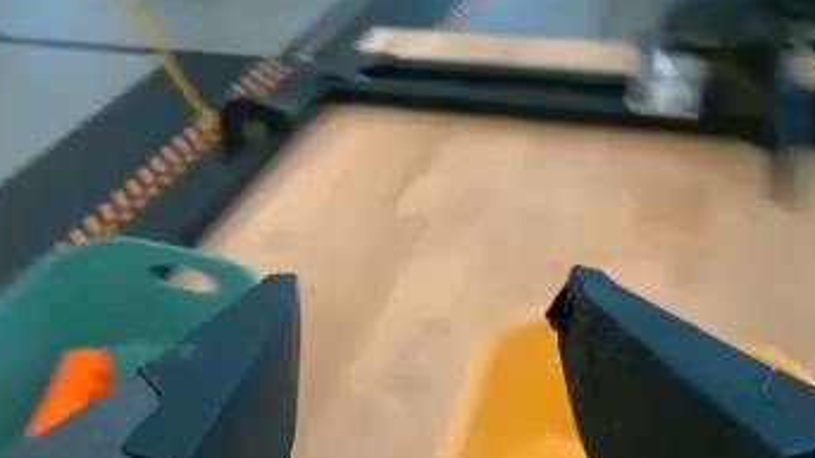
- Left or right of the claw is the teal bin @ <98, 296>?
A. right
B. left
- B
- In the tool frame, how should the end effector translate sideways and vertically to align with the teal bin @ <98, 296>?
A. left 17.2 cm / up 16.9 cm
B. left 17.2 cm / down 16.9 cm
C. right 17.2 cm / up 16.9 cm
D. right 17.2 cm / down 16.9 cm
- B
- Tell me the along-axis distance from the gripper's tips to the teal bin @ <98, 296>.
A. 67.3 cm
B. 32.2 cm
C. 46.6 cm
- B
